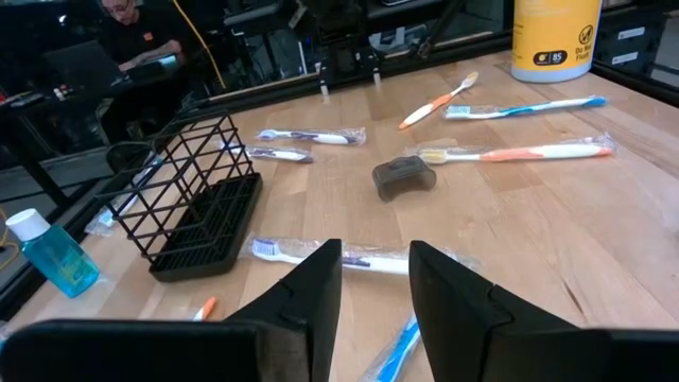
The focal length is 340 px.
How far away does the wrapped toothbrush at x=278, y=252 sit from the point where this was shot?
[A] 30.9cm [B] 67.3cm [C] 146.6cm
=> A
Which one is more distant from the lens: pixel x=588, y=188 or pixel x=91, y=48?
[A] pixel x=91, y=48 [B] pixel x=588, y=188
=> A
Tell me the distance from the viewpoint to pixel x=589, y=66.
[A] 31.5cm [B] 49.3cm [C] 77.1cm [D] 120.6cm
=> B
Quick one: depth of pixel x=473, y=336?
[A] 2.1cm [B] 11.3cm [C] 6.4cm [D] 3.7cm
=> C
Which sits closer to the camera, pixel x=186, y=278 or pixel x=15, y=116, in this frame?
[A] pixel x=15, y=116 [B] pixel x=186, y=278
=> B
